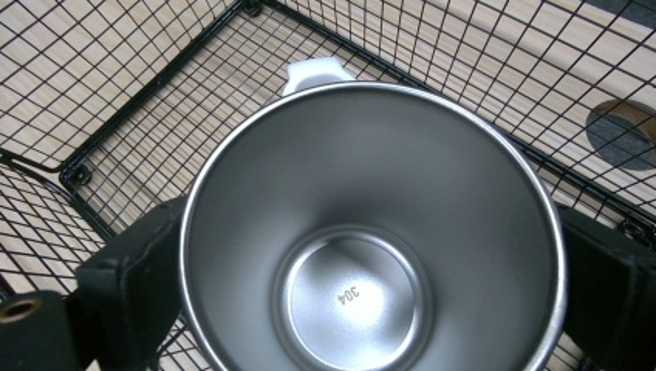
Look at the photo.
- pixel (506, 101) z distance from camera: 22 cm
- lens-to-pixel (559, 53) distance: 23 cm
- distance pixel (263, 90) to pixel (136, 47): 12 cm
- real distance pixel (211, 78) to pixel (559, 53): 25 cm
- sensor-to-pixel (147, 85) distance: 25 cm
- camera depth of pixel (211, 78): 25 cm
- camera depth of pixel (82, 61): 27 cm
